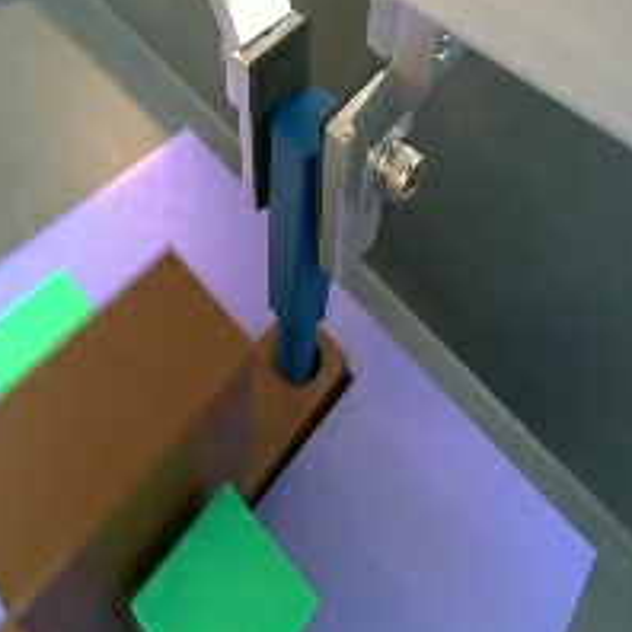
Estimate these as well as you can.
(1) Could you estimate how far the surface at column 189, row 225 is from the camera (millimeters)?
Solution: about 226 millimetres
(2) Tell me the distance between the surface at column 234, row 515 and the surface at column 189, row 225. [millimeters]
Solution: about 132 millimetres
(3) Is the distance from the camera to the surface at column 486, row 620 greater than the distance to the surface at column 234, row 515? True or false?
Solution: true
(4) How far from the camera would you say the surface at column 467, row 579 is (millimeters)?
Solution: about 177 millimetres
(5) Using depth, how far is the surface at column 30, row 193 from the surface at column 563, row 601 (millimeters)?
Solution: about 307 millimetres
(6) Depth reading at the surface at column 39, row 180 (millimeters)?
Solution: about 291 millimetres
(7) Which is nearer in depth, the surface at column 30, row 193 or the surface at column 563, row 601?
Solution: the surface at column 563, row 601
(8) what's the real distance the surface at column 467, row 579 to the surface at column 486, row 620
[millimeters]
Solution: about 11 millimetres
